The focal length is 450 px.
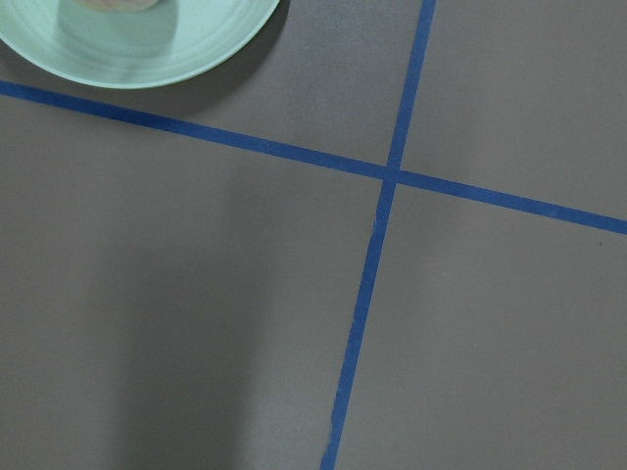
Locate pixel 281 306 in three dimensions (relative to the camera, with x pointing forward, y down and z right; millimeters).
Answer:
(324, 53, -23)

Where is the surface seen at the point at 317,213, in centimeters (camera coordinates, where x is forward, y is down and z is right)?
(32.6, -1.4, 0.3)

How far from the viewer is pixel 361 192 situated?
32.8 centimetres

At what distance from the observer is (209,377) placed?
320 mm

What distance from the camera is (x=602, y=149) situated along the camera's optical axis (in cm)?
33.8

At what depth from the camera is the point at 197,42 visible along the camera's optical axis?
0.314 m

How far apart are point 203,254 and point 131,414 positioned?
4.84 inches

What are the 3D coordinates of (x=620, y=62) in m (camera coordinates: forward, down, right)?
(0.340, -0.130, 0.232)

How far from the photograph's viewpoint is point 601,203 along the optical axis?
0.337 meters

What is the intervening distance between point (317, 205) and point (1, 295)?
0.755ft

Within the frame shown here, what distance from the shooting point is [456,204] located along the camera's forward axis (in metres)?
0.332

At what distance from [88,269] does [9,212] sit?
68 mm

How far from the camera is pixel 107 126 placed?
32.0cm

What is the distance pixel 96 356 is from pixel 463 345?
0.262 metres

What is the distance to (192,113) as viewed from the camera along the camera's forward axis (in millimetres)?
324

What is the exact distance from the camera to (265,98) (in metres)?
0.326

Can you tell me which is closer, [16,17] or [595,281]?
[16,17]

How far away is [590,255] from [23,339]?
0.413 m

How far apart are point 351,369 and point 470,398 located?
0.296 feet
